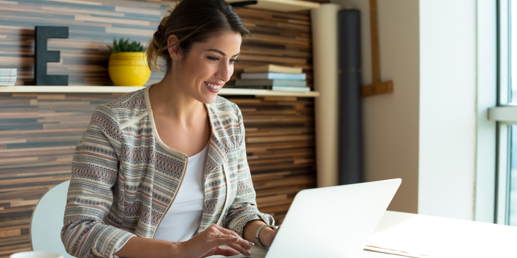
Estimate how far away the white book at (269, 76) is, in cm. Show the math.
Edge pixels: (240, 75), (306, 76)
True size ≈ 39.1 cm
Apparent size = sqrt((306 - 240)^2 + (76 - 75)^2) = 66 px
Focal length ≈ 420 px
Distance = focal length * true size / apparent size = 420 * 39.1 / 66 = 248.8 cm
